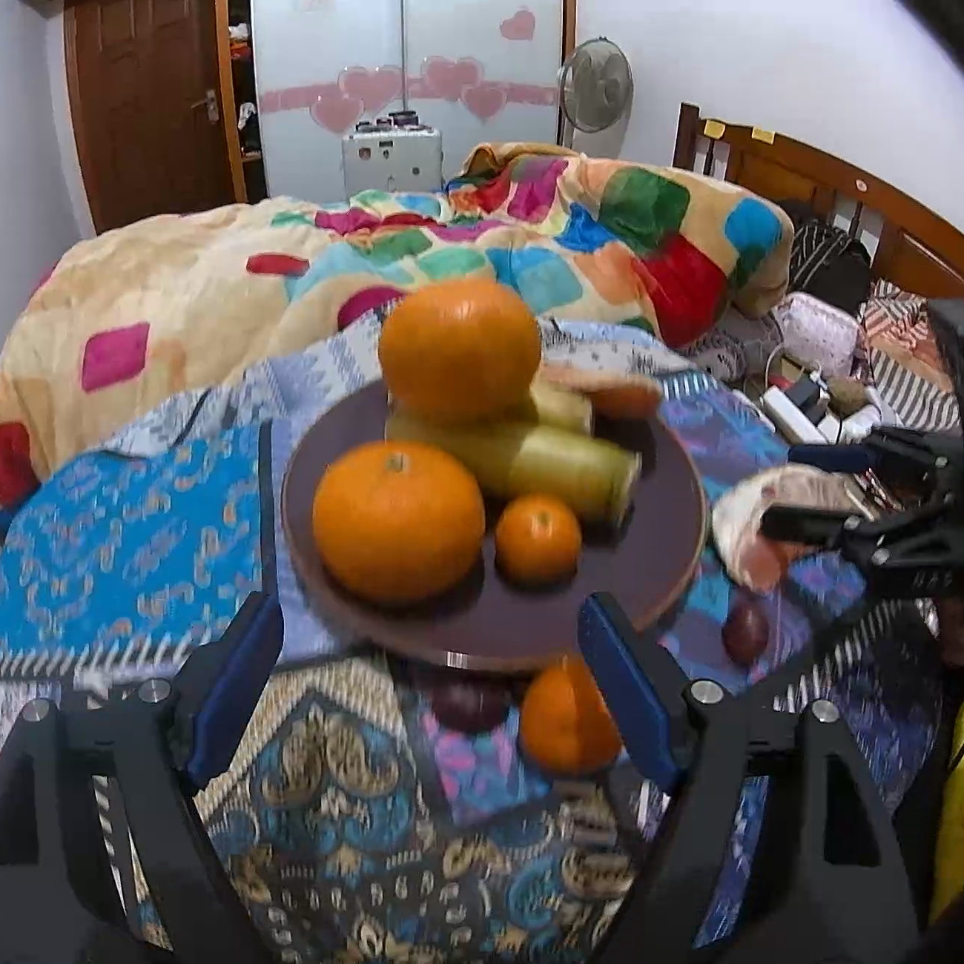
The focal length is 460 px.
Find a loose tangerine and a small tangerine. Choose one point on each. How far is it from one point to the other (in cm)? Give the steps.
Loose tangerine: at (567, 715), depth ~ 11.5 cm
Small tangerine: at (538, 537), depth ~ 16.1 cm
Difference in the image plane ~ 4.7 cm
Depth difference = 16.1 - 11.5 = 4.6 cm
Total distance = sqrt(difference in the image plane**2 + depth difference**2) = sqrt(4.7**2 + 4.6**2) = 6.6 cm
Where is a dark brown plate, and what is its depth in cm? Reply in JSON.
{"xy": [667, 475], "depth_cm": 20.1}
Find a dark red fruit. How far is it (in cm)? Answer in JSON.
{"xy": [466, 704], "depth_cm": 13.9}
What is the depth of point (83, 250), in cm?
50.1
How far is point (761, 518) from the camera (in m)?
0.174
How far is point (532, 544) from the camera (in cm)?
16.1
